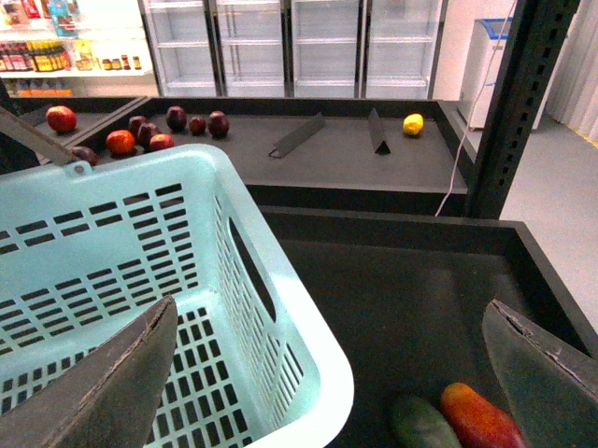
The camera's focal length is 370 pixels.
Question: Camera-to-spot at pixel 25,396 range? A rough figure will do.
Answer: About 0.39 m.

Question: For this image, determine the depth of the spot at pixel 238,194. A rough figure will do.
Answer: About 0.31 m.

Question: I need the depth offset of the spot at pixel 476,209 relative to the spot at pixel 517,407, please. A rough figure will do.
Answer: About 0.70 m.

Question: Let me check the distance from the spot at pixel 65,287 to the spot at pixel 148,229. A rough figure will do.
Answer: About 0.10 m.

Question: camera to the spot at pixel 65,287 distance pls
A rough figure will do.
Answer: About 0.36 m.

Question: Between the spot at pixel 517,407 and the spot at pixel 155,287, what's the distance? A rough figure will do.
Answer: About 0.39 m.

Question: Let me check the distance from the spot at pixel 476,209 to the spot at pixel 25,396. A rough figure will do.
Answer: About 0.81 m.

